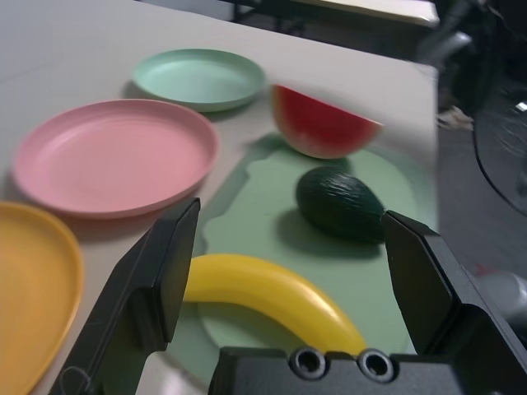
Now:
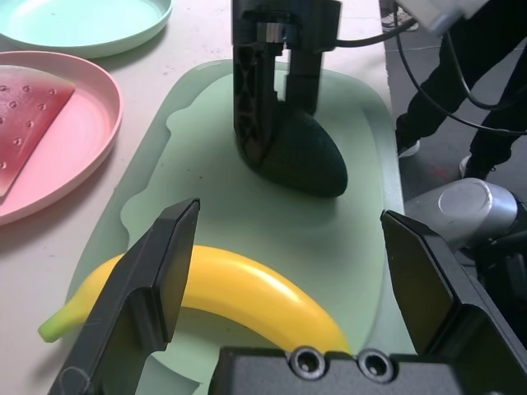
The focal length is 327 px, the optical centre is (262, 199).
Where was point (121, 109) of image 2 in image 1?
[218, 151]
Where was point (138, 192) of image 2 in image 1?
[217, 215]
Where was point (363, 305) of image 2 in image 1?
[387, 342]
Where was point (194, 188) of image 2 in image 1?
[260, 220]
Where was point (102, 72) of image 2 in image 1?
[204, 122]
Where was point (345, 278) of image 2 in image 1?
[375, 317]
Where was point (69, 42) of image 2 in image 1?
[183, 98]
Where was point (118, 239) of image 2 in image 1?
[196, 247]
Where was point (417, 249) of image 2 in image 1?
on the gripper
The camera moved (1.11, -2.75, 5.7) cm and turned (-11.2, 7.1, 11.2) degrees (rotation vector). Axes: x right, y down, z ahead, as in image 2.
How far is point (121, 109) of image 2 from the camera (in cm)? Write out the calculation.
Same point in image 1: (218, 151)
Lens distortion: small
With the camera's turn undone = (218, 151) rotated by (11.2, -7.1, -11.2) degrees = (157, 96)
Parallax in x = 157 - 121 = 36 px
Pixels from centre = 157 - 262 = -105 px
Depth = (focal length * move right - pixels from centre * move ahead) / parallax = (327 * 1.11 - (-105) * 5.7) / 36 = (362.97 - (-598.5)) / 36 = 961.47 / 36 = 26.7 cm
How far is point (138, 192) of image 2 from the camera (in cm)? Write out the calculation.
Same point in image 1: (217, 215)
Lens distortion: small
With the camera's turn undone = (217, 215) rotated by (11.2, -7.1, -11.2) degrees = (172, 163)
Parallax in x = 172 - 138 = 34 px
Pixels from centre = 172 - 262 = -90 px
Depth = (focal length * move right - pixels from centre * move ahead) / parallax = (327 * 1.11 - (-90) * 5.7) / 34 = (362.97 - (-513)) / 34 = 875.97 / 34 = 25.8 cm
